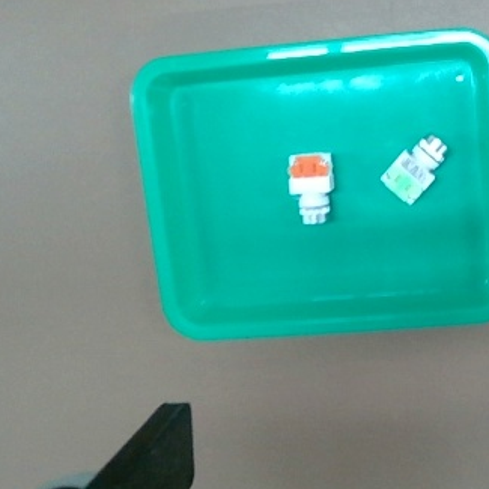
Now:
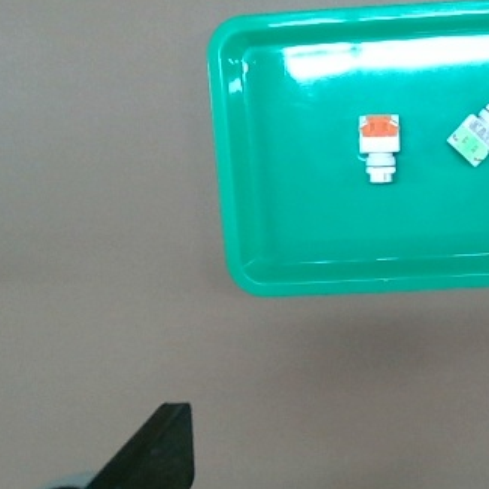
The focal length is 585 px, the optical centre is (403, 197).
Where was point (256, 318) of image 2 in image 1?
[199, 359]
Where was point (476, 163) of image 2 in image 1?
[410, 201]
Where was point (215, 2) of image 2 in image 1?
[140, 42]
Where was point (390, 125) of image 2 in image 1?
[319, 165]
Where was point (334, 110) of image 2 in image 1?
[267, 149]
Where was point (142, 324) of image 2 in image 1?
[86, 367]
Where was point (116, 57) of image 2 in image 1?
[44, 101]
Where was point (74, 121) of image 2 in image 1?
[6, 166]
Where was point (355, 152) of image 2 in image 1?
[287, 193]
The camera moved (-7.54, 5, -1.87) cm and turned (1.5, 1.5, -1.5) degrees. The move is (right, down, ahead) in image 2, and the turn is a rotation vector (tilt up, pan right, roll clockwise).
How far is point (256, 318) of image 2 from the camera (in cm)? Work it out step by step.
In image 1: (199, 359)
Lens distortion: small
Without the rotation = (199, 359) rotated by (-1.5, -1.5, 1.5) degrees = (176, 372)
Parallax in x = 176 - 256 = -80 px
Pixels from centre = 176 - 403 = -227 px
Depth = (focal length · move right - pixels from centre · move ahead) / parallax = (585 · (-7.54) - (-227) · (-1.87)) / (-80) = (-4410.9 - 424.49) / (-80) = -4835.39 / (-80) = 60.4 cm
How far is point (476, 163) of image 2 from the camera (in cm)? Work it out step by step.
In image 1: (410, 201)
Lens distortion: small
Without the rotation = (410, 201) rotated by (-1.5, -1.5, 1.5) degrees = (394, 216)
Parallax in x = 394 - 476 = -82 px
Pixels from centre = 394 - 403 = -9 px
Depth = (focal length · move right - pixels from centre · move ahead) / parallax = (585 · (-7.54) - (-9) · (-1.87)) / (-82) = (-4410.9 - 16.83) / (-82) = -4427.73 / (-82) = 54.0 cm
